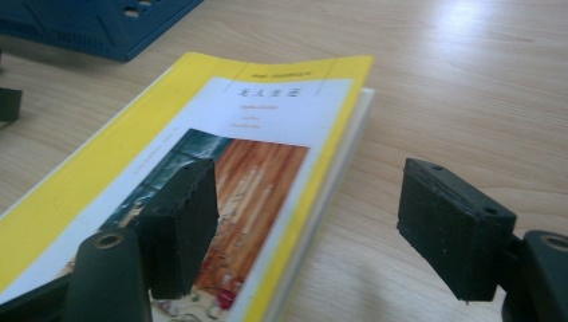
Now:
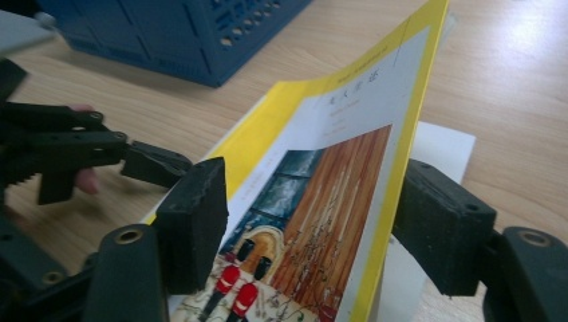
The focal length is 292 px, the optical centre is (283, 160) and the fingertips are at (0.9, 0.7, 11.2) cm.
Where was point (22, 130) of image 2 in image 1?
out of view
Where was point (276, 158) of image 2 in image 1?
[176, 135]
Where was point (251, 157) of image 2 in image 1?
[148, 130]
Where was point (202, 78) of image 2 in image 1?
[107, 51]
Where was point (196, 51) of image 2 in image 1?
[92, 19]
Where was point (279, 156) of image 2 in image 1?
[179, 132]
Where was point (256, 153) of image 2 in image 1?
[154, 126]
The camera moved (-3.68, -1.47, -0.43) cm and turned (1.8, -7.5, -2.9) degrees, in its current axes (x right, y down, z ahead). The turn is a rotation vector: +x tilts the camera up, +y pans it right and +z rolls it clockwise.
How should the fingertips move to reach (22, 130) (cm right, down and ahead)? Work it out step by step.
Match in image 1: out of view, so can't triangulate
Depth ~ 14.2 cm
Right of the camera = (x - centre x) * depth / focal length = (22 - 283) * 14.2 / 292 = -12.7 cm
Down from the camera = (y - centre y) * depth / focal length = (130 - 160) * 14.2 / 292 = -1.5 cm
Offset = (right, down, depth) - fingertips = (-12.7, -1.5, 14.2) - (0.9, 0.7, 11.2) = (-13.6, -2.2, 3.0) cm
Between the fingers? no
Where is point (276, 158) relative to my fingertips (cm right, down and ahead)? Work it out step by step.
Match in image 1: (176, 135)
Lens distortion: small
With the camera's turn undone = (176, 135) rotated by (-1.8, 7.5, 2.9) degrees = (219, 141)
Disparity in x = 219 - 276 = -57 px
Pixels from centre = 219 - 283 = -64 px
Depth = (focal length * move right - pixels from centre * move ahead) / disparity = (292 * (-3.68) - (-64) * (-0.43)) / (-57) = (-1074.56 - 27.52) / (-57) = -1102.08 / (-57) = 19.3 cm
Right of the camera = (x - centre x) * depth / focal length = (276 - 283) * 19.3 / 292 = -0.5 cm
Down from the camera = (y - centre y) * depth / focal length = (158 - 160) * 19.3 / 292 = -0.1 cm
Offset = (right, down, depth) - fingertips = (-0.5, -0.1, 19.3) - (0.9, 0.7, 11.2) = (-1.4, -0.8, 8.1) cm
Between the fingers? no
